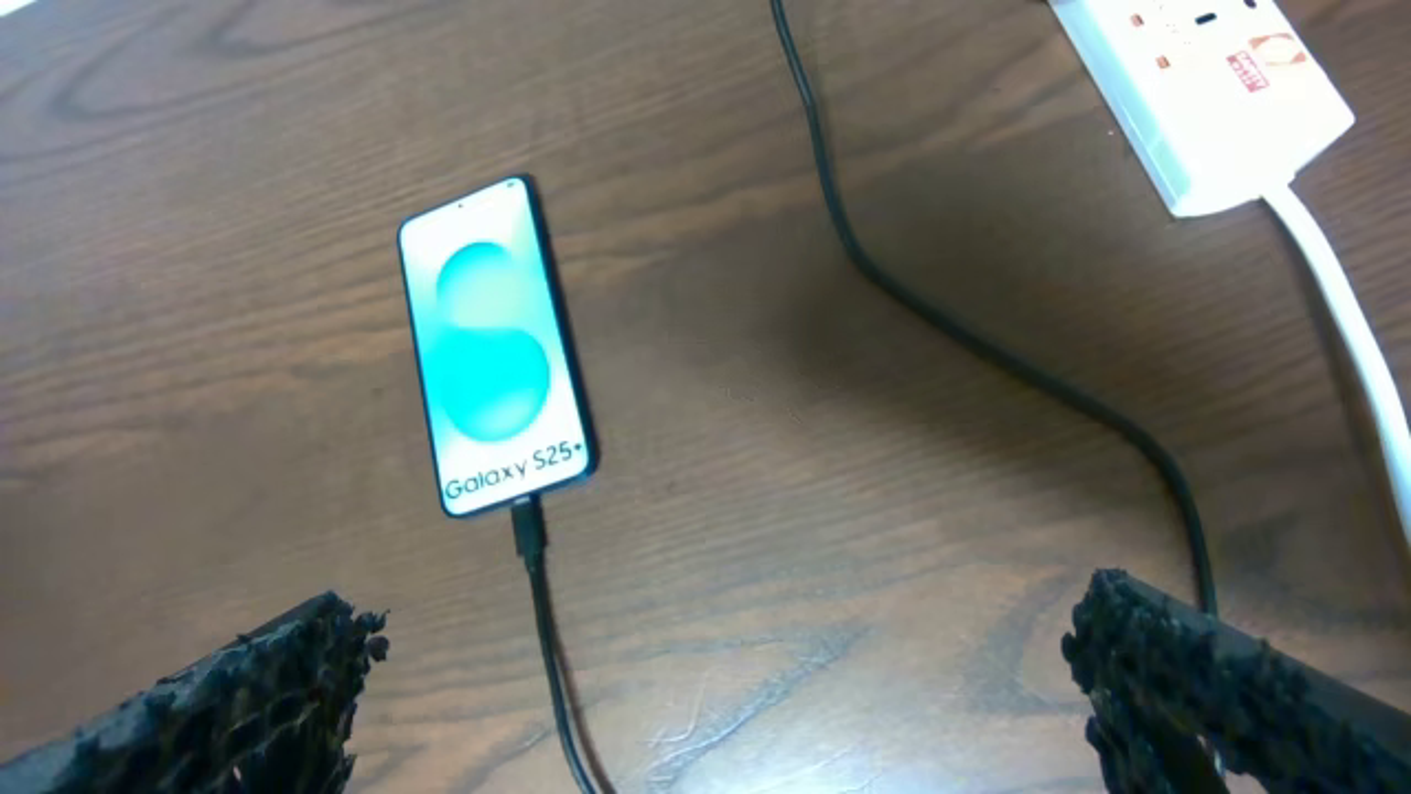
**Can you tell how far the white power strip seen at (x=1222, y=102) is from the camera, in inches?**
10.7 inches.

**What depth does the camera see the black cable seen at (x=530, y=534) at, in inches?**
12.2 inches.

